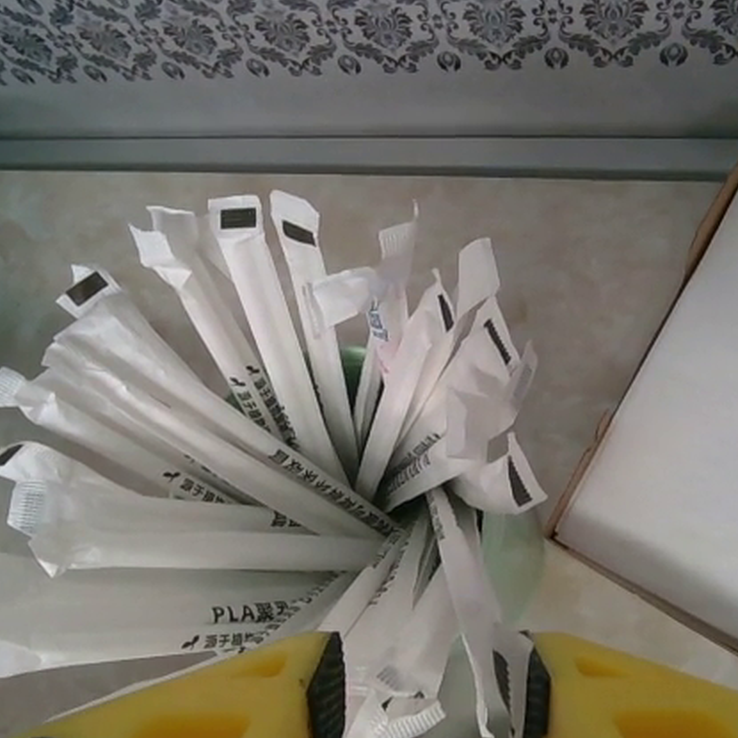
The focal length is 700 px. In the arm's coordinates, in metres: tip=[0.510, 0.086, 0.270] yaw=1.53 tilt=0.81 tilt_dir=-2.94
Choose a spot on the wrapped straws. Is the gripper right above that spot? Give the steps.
Wrapped straws: pixel (303, 449)
Where the gripper would land: (561, 648)
Gap right in the image ≈ -0.073 m
Gap up in the image ≈ 0.065 m
Image right, in the arm's axes = (cos(yaw), sin(yaw)) = (cos(1.53), sin(1.53)) = (0.041, 0.999)
Image up, in the arm's axes = (-sin(yaw), cos(yaw)) = (-0.999, 0.041)
Move = gap right · image right + gap up · image up = -0.073 · (0.041, 0.999) + 0.065 · (-0.999, 0.041) = (-0.068, -0.070) m
New position = tip + move = (0.510, 0.086) + (-0.068, -0.070) = (0.442, 0.016) m
Distance to move = √((-0.068)² + (-0.070)²) = 0.098 m
Lined up (within 0.02 m)? 0.098 ≥ 0.02, so no
